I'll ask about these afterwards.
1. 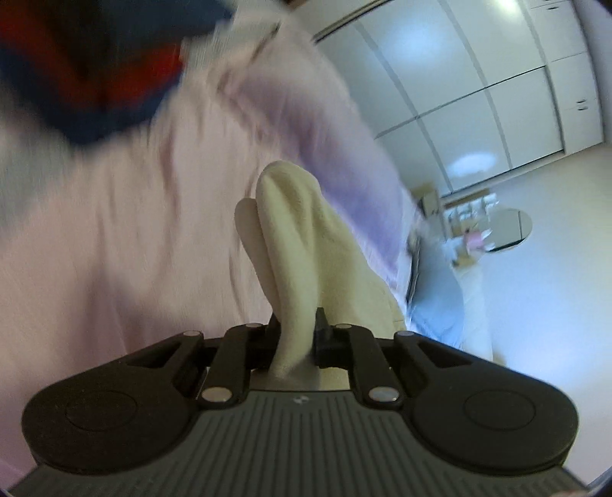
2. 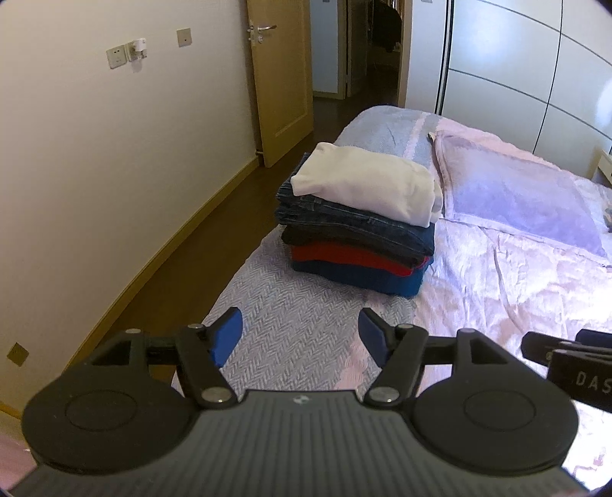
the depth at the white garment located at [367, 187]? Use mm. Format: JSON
{"estimate_mm": 429}
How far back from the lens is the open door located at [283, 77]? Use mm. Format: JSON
{"estimate_mm": 1691}
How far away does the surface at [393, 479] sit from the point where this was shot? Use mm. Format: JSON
{"estimate_mm": 36}
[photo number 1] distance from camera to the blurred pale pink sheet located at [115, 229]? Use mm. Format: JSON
{"estimate_mm": 278}
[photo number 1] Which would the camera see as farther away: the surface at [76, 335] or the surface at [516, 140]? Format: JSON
{"estimate": "surface at [516, 140]"}
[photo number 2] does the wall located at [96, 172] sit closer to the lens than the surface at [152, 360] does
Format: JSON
{"estimate": false}
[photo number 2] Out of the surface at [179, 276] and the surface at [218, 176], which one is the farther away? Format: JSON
{"estimate": "surface at [218, 176]"}
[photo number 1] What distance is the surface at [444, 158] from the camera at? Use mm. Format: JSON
{"estimate_mm": 2082}
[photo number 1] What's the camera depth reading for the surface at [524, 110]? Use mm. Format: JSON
{"estimate_mm": 1552}
